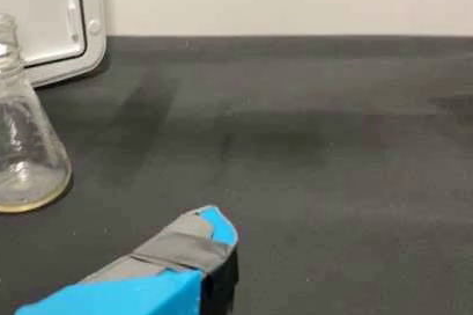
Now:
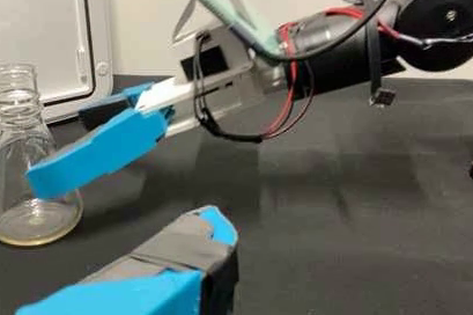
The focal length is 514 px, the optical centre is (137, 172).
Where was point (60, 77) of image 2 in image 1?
[49, 36]
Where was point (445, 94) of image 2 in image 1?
[455, 51]
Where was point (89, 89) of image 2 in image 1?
[80, 49]
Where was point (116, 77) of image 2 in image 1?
[109, 38]
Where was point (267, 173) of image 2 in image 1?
[267, 133]
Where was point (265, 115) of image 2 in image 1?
[263, 76]
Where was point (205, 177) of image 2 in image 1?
[201, 140]
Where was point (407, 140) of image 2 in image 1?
[415, 99]
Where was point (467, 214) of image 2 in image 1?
out of view
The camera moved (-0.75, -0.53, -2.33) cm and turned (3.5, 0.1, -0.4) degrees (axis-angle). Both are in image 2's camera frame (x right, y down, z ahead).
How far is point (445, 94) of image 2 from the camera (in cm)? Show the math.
In image 1: (455, 51)
Lens distortion: too large to triangulate
Depth ≈ 67.8 cm
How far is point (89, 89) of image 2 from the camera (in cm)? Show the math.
In image 1: (80, 49)
Lens distortion: small
With the camera's turn undone = (80, 49) rotated by (-3.5, -0.1, 0.4) degrees = (81, 81)
Shift in x = 81 - 89 = -8 px, too small to triangulate
Depth ≈ 65.8 cm
